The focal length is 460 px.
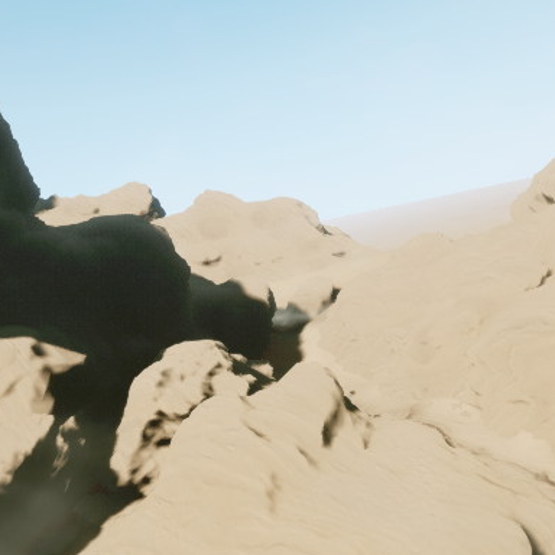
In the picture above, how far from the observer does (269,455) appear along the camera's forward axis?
2693 centimetres

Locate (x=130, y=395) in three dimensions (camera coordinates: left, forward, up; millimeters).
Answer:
(14481, 45758, -11911)

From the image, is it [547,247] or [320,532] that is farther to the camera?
[547,247]

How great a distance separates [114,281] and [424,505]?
4955 centimetres

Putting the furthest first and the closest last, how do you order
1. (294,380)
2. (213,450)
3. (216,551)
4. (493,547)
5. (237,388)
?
1. (237,388)
2. (294,380)
3. (213,450)
4. (216,551)
5. (493,547)

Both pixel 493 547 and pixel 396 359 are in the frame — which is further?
pixel 396 359

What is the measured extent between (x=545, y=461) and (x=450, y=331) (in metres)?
16.4

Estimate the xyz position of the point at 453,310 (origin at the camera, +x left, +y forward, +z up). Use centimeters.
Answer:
(-1887, 4866, -369)

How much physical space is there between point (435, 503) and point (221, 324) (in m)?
54.7

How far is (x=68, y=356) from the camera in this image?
4632cm

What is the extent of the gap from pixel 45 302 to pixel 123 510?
2458cm

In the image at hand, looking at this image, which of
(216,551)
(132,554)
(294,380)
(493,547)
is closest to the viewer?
(493,547)

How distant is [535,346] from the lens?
37.4 metres

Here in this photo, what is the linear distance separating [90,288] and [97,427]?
19005 millimetres

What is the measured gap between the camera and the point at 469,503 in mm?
23816

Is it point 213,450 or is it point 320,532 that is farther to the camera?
point 213,450

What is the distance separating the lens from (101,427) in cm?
4701

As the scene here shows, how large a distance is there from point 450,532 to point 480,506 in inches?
132

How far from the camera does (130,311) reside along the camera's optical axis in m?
60.6

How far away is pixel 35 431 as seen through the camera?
39.5m

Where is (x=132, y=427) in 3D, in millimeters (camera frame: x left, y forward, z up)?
(14128, 44838, -14833)

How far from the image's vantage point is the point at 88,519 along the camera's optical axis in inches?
1635

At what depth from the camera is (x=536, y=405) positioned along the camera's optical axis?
3693 cm
